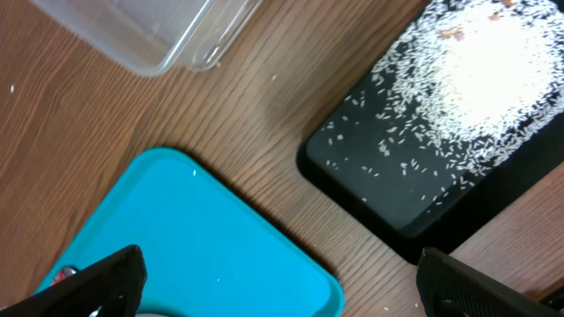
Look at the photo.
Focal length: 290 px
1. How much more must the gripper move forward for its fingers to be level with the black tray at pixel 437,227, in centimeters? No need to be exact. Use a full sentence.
Ignoring sideways offset, the black tray at pixel 437,227 is ahead of the fingertips along the gripper's pointing direction by 18 centimeters.
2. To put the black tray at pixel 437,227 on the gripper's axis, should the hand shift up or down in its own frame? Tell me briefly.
Move the gripper down.
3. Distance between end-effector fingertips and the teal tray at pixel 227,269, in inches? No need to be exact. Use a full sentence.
Distance from the claw tips to the teal tray at pixel 227,269 is estimated at 11 inches.
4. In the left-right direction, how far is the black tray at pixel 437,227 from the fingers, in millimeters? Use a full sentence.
Relative to the jaws, the side-to-side position of the black tray at pixel 437,227 is 174 millimeters to the right.
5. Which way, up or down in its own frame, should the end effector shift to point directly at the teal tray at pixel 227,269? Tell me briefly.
Go down.
